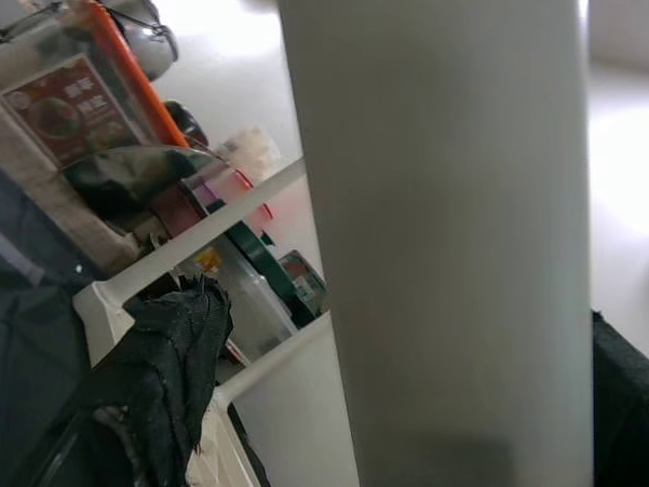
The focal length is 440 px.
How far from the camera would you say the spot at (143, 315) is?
~8.2cm
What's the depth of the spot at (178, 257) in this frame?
~68.0cm
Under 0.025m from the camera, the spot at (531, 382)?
no
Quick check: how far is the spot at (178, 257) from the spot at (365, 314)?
~65.7cm
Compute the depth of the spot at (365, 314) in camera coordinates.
~6.5cm
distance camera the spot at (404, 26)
~5.5cm
